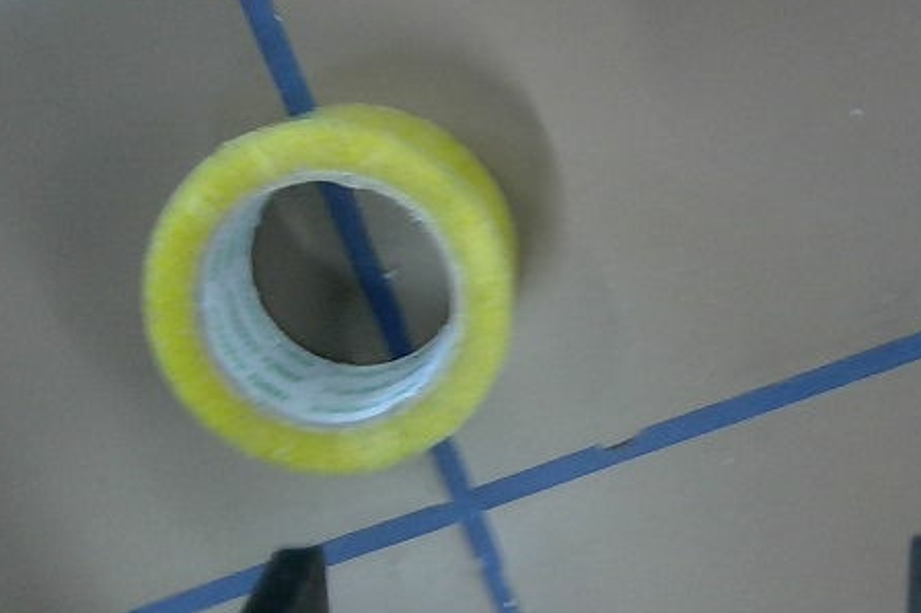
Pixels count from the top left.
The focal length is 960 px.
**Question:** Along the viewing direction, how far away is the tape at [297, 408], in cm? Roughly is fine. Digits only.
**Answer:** 30

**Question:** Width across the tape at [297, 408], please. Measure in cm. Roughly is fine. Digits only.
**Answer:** 11

